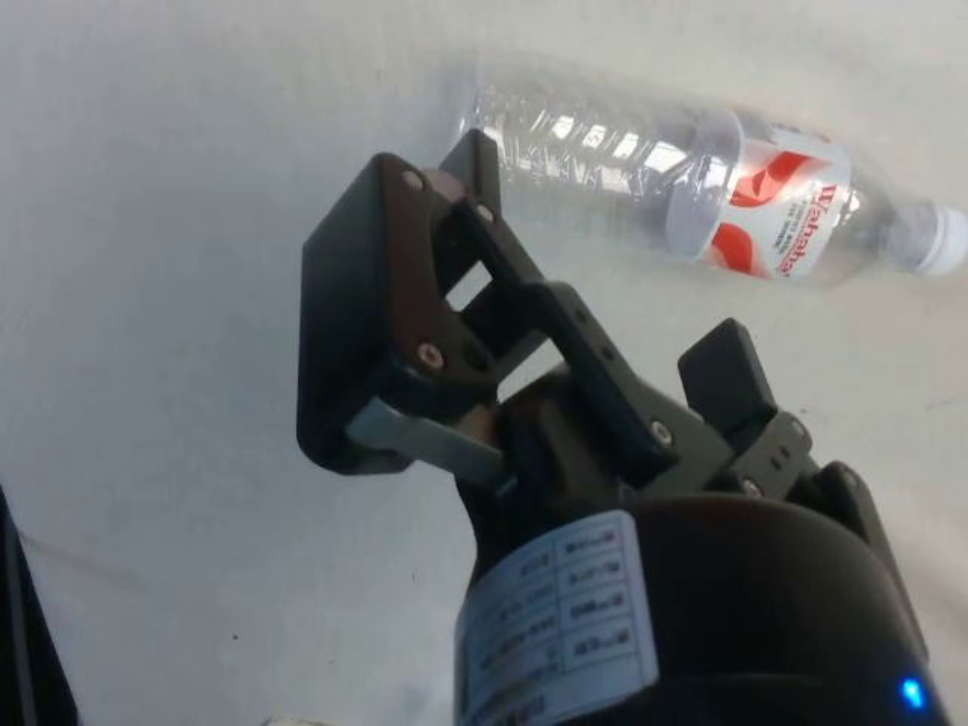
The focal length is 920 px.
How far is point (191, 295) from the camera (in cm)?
46.0
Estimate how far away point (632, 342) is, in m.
0.481
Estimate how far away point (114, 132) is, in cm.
41.1
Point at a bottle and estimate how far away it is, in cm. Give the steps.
Location: (737, 189)
Edges: (696, 259), (733, 108)
Size in the image = sqrt((733 - 696)^2 + (259 - 108)^2) = 155 px
True size ≈ 6.4 cm
Distance from the camera = focal length * true size / size in the image = 920 * 6.4 / 155 = 38.0 cm
